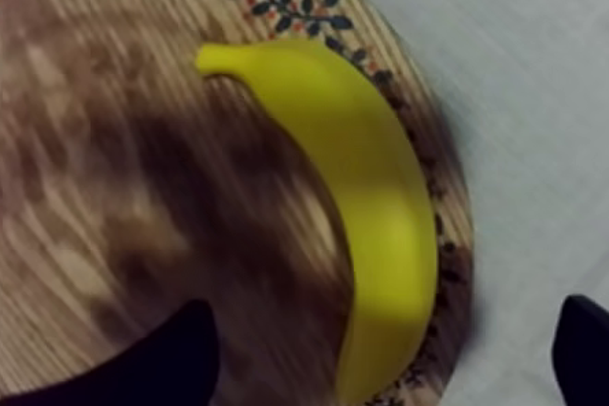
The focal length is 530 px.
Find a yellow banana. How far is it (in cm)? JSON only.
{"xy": [368, 194], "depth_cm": 20.1}
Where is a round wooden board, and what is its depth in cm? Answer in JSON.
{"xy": [67, 173], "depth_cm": 21.4}
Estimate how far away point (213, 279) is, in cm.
22.4
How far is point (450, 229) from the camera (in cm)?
22.3
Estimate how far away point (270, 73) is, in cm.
20.2
